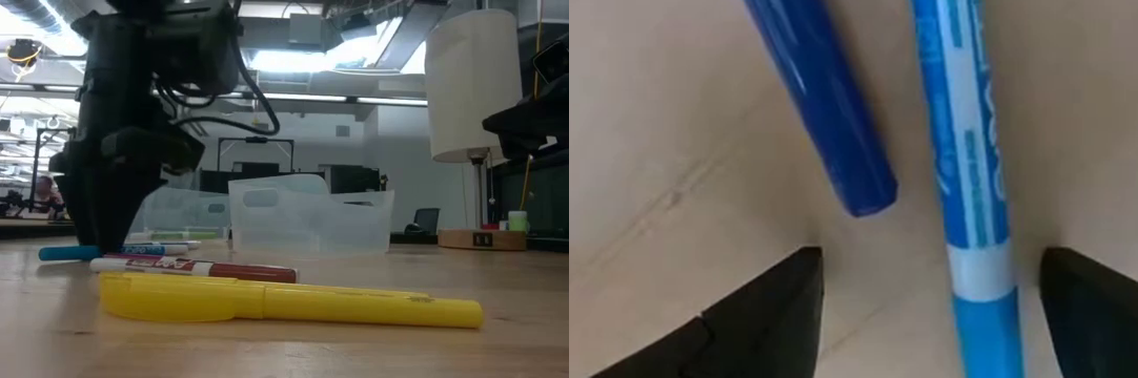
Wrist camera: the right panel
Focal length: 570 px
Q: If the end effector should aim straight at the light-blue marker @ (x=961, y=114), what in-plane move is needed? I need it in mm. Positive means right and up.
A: 5, 34
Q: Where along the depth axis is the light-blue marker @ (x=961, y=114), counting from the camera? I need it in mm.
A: 88
